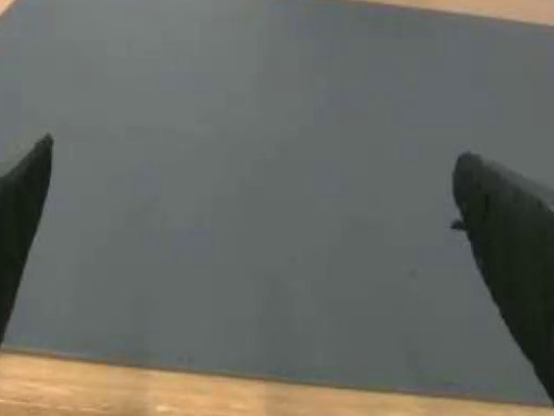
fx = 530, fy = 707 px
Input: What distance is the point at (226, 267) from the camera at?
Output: It's about 22.7 centimetres away.
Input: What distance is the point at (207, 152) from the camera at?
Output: It's about 28.7 centimetres away.
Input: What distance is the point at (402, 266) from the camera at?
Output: It's about 24.9 centimetres away.
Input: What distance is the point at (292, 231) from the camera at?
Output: It's about 25.2 centimetres away.
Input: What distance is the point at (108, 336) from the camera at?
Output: It's about 19.0 centimetres away.
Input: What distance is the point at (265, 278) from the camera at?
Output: It's about 22.8 centimetres away.
